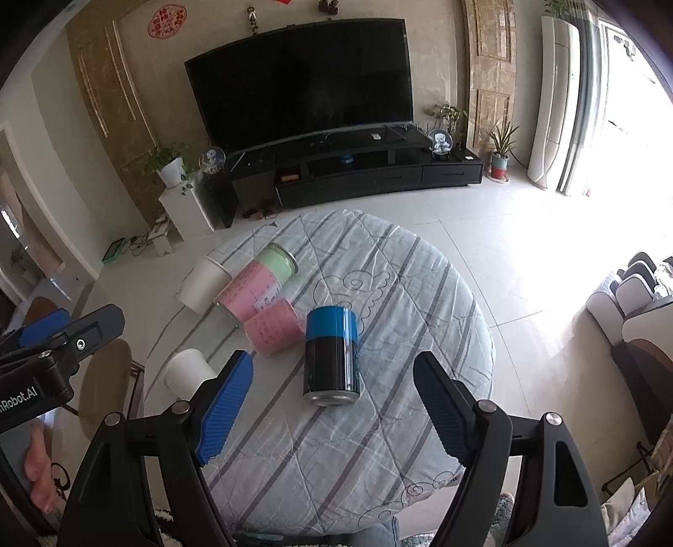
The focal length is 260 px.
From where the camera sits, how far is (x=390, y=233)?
18.33 inches

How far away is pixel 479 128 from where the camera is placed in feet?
5.209

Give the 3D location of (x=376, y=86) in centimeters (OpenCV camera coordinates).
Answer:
(29.6, -132.3, 130.9)

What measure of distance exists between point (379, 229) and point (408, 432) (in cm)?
35.2

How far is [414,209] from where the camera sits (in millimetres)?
1623

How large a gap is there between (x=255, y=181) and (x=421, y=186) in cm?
131.5

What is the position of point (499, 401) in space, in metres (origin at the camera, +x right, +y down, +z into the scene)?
(0.684, 0.462, 0.826)

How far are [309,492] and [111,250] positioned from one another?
118.96 inches

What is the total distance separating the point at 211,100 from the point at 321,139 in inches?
32.61

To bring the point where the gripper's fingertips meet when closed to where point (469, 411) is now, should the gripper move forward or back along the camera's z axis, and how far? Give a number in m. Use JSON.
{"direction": "back", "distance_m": 0.059}

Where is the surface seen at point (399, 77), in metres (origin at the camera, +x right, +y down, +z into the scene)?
(0.448, -1.389, 1.244)

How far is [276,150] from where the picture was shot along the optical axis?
1.609m

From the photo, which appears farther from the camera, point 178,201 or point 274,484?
point 178,201

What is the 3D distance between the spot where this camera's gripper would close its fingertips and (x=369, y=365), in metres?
0.206

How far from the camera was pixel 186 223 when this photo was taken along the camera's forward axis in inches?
67.41

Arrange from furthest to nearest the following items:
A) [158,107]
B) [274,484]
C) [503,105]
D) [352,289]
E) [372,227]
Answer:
[503,105] > [158,107] > [372,227] > [352,289] > [274,484]

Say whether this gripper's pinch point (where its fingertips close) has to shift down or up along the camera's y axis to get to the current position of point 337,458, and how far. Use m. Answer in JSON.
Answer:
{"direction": "down", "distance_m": 0.158}

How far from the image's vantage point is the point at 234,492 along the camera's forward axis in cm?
23.1

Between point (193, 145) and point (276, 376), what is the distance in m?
1.993

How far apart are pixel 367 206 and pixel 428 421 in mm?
1617

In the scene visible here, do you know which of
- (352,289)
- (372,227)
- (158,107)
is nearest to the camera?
(352,289)

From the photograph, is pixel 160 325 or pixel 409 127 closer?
pixel 160 325

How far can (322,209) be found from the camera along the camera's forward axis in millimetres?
1750

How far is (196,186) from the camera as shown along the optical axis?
5.137 feet

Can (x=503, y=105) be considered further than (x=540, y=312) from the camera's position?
Yes

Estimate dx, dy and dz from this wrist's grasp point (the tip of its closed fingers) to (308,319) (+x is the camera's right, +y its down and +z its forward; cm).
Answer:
(-2.9, 0.2, 19.3)

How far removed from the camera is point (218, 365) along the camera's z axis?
13.72 inches
